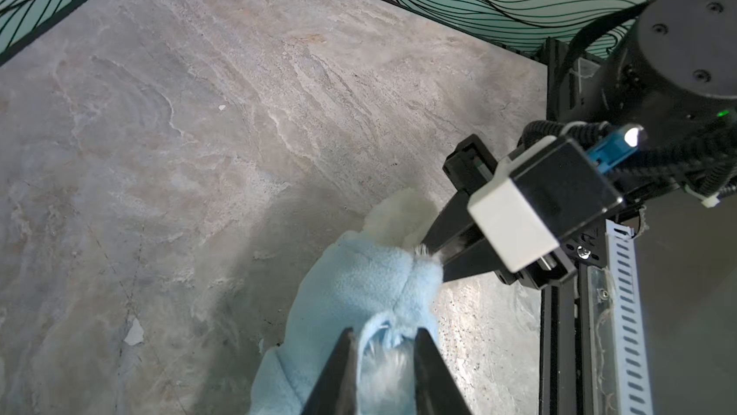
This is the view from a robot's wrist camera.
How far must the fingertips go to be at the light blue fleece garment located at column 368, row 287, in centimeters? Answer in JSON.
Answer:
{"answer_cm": 7.6}
